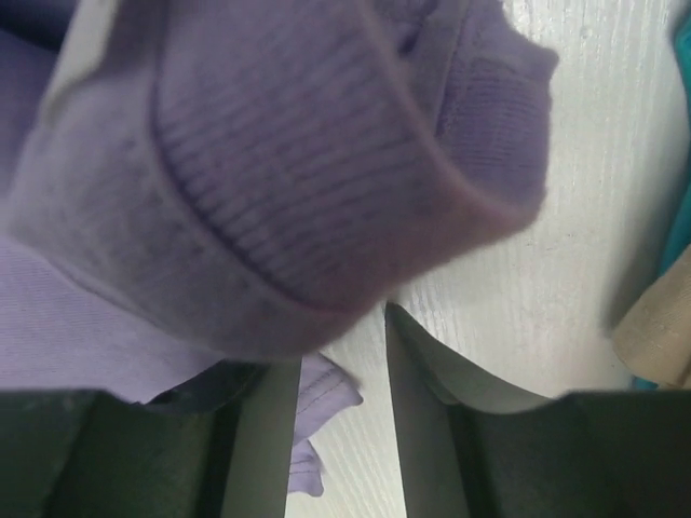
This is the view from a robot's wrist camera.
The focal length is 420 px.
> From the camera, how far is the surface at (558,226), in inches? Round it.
5
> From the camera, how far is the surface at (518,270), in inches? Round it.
5
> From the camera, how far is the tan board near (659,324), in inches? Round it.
5
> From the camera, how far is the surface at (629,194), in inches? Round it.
5
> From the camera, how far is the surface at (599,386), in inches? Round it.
7
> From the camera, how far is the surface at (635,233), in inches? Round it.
5
